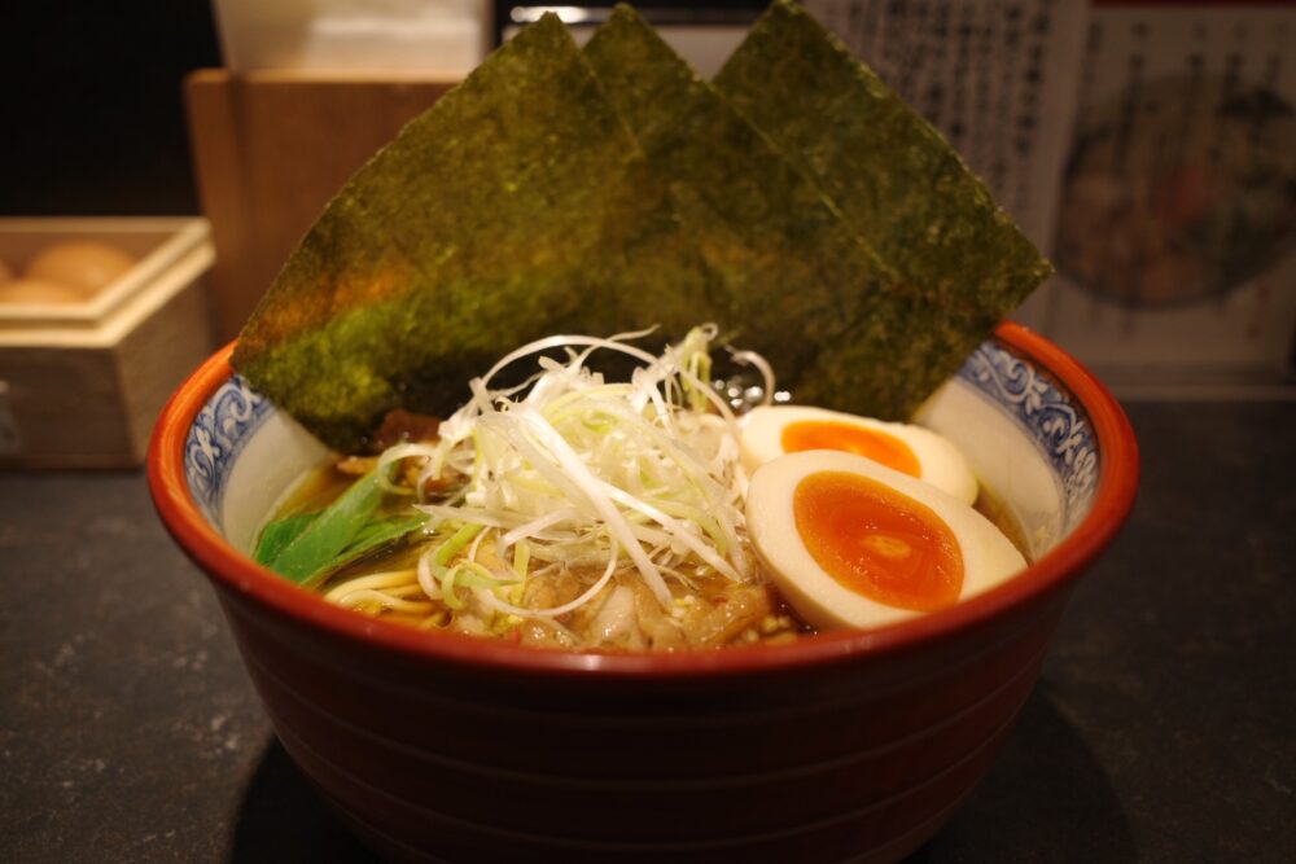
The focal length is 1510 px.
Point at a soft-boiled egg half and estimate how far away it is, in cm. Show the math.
Position in the image: (868, 540)
Endpoints: (747, 512), (1016, 571)
Apparent size = √((1016 - 747)² + (571 - 512)²) = 275 px
Physical size ≈ 5.5 cm
Depth = focal length × physical size / apparent size = 1510 × 5.5 / 275 = 30.2 cm
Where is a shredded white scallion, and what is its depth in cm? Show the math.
Position in the image: (589, 473)
Endpoints: (425, 512), (771, 387)
Apparent size = √((771 - 425)² + (512 - 387)²) = 368 px
Physical size ≈ 7.9 cm
Depth = focal length × physical size / apparent size = 1510 × 7.9 / 368 = 32.4 cm
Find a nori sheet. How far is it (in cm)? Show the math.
Position in the image: (455, 245)
Endpoints: (280, 404), (603, 101)
Apparent size = √((603 - 280)² + (404 - 101)²) = 443 px
Physical size ≈ 10.6 cm
Depth = focal length × physical size / apparent size = 1510 × 10.6 / 443 = 36.1 cm
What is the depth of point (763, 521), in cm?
30.0
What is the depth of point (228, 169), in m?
0.482
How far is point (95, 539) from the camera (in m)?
0.433
